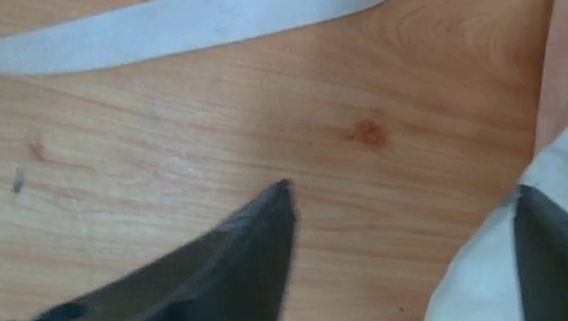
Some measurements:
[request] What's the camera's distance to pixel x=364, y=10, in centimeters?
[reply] 25.9
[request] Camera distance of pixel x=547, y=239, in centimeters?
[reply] 10.7
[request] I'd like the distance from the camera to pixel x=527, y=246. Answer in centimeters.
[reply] 12.3
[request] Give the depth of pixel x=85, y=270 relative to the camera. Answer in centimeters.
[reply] 26.4
